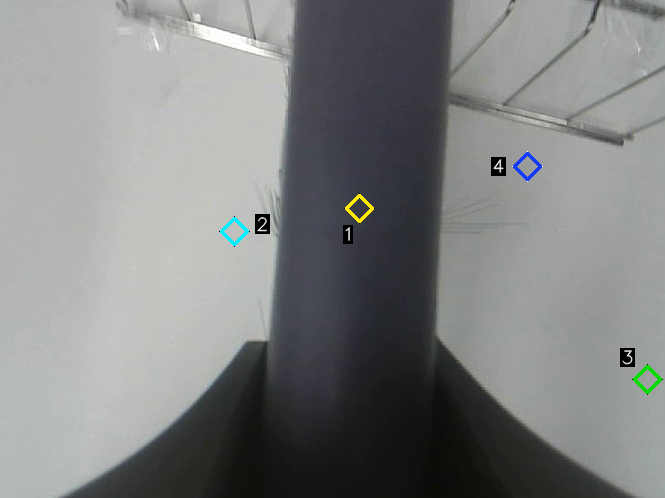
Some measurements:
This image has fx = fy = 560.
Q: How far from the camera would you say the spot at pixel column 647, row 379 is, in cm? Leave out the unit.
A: 34
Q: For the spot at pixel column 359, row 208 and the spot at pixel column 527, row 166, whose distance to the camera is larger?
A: spot at pixel column 527, row 166
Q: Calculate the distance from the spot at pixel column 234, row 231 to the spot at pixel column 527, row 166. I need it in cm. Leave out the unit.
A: 18
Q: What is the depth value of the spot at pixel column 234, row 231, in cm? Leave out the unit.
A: 32
